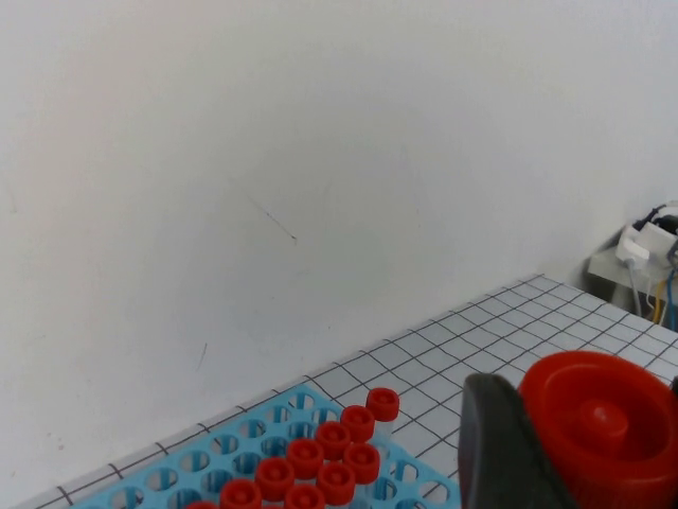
Quick one: the cap located at (600,423) nearer the lens than the spot at (203,463)?
(A) No
(B) Yes

B

Quick one: the spot at (496,474) nearer the lens than the spot at (260,477)?
(A) Yes
(B) No

A

Quick one: the spot at (449,306) nearer the lens than the spot at (654,139)?
(A) Yes
(B) No

A

Quick one: the spot at (70,111) nearer the lens than the spot at (554,182)?
(A) Yes
(B) No

A

Could you tell me how far apart the spot at (70,111) and the cap located at (600,423) really are?
(A) 267 millimetres
(B) 460 millimetres

B

